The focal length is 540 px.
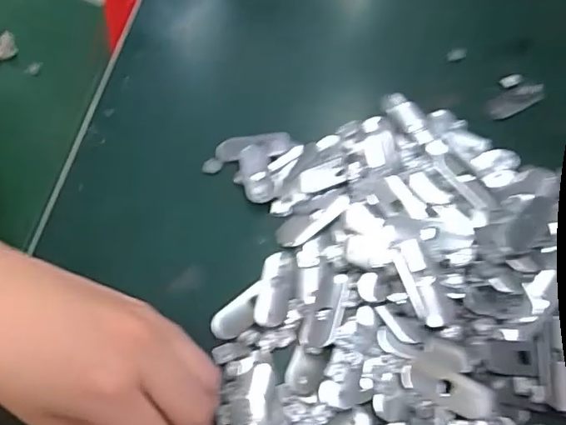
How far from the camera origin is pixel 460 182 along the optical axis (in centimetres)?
33.8

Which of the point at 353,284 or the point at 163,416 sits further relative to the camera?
the point at 353,284

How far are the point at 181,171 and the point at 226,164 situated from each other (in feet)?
0.106

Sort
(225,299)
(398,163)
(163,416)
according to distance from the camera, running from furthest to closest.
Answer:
(398,163)
(225,299)
(163,416)

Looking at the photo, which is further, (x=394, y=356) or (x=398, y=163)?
(x=398, y=163)

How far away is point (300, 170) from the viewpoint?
0.362 metres

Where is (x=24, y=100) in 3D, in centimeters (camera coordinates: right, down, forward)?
(-65.8, -28.5, 137.7)

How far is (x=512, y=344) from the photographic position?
0.980ft

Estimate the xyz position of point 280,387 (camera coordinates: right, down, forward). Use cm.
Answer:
(-0.2, 9.4, 29.1)

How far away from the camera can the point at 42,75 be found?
138.9 cm

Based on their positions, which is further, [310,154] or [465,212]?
[310,154]

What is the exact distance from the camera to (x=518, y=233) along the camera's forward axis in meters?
0.316

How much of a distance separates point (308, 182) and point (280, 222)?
0.033 m

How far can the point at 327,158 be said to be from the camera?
364 mm

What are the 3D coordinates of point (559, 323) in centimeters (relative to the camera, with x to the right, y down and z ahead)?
(15.6, 6.2, 30.4)

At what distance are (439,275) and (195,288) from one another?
14.4cm

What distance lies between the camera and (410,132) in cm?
37.3

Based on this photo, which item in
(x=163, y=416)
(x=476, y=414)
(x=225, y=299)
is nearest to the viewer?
(x=163, y=416)

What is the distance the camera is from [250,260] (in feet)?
1.101

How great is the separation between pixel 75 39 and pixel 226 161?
128.4cm

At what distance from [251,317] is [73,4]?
1.479m

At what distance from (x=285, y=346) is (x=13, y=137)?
4.241ft

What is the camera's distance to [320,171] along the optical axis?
361mm
